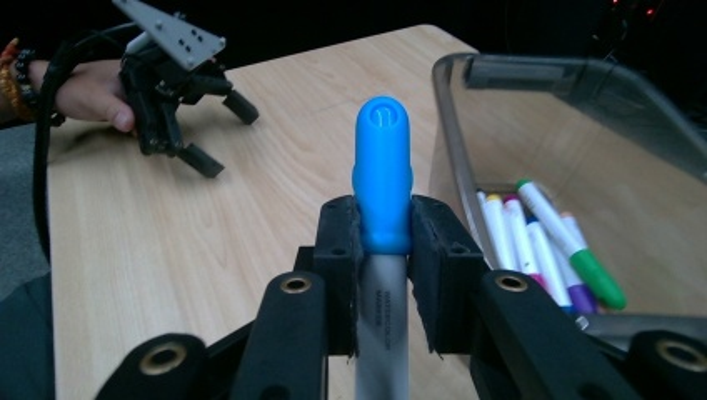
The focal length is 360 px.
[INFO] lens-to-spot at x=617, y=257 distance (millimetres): 294
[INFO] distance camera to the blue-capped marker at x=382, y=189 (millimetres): 105
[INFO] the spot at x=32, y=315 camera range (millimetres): 328
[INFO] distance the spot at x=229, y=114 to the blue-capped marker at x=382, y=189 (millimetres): 392
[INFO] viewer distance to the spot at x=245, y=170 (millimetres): 382
